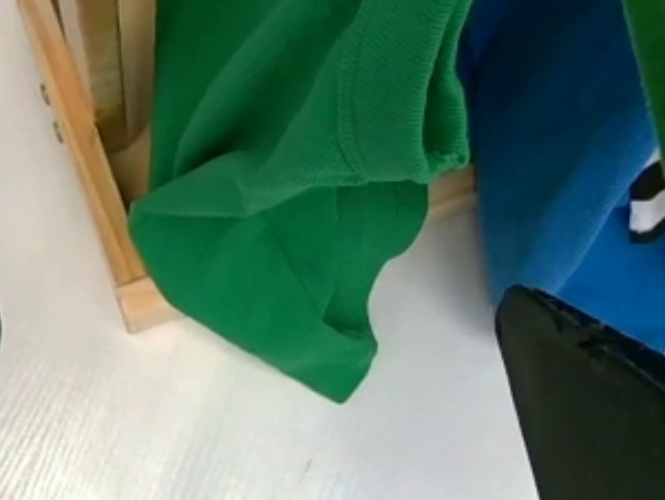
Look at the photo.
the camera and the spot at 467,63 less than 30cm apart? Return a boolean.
false
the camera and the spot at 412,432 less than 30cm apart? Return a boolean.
false
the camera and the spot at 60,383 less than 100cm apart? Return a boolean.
true
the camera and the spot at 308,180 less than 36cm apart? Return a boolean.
true
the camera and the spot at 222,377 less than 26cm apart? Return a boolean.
false
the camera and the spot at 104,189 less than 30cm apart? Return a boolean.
false
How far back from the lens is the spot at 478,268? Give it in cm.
49.4cm
